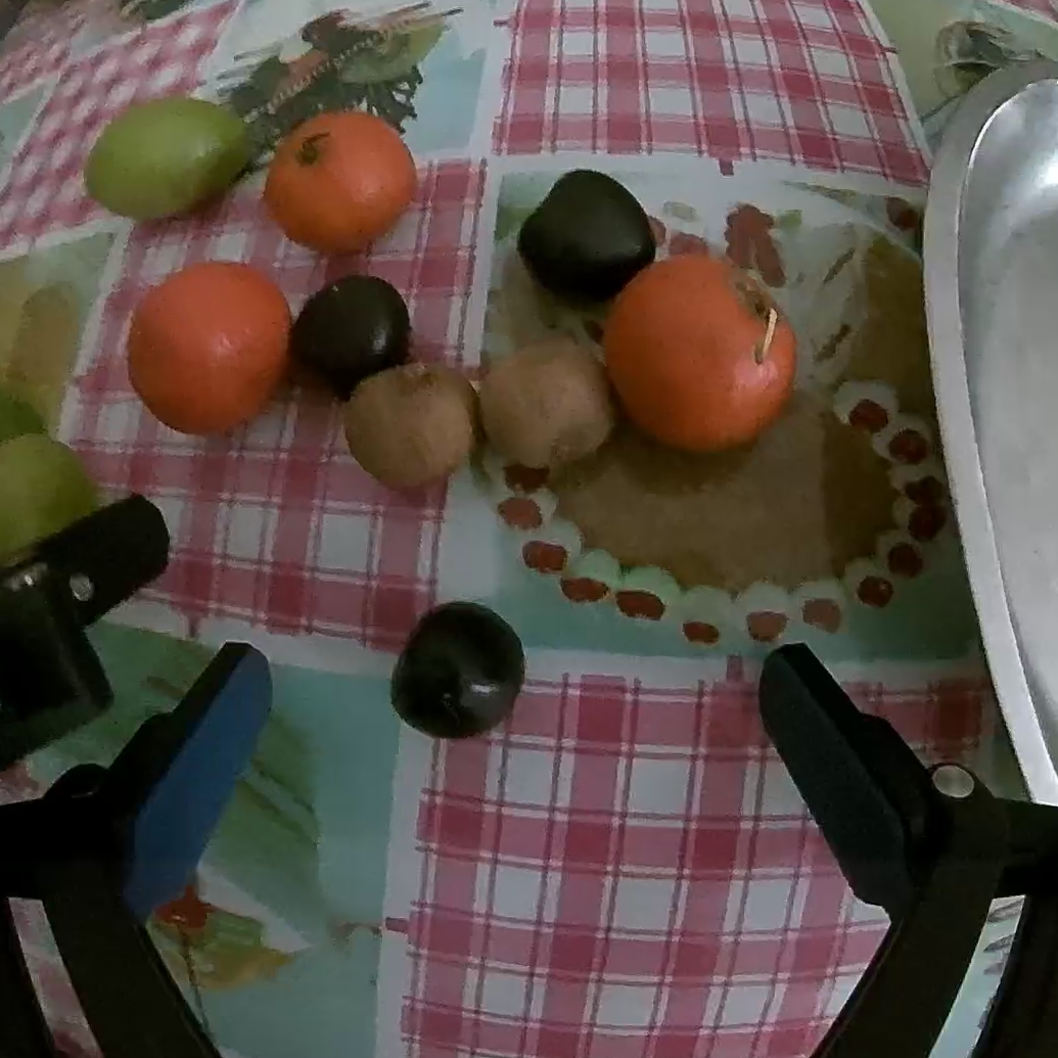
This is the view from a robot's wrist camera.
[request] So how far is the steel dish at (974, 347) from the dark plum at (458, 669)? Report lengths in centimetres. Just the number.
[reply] 13.6
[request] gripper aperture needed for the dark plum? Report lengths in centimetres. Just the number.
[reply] 2.3
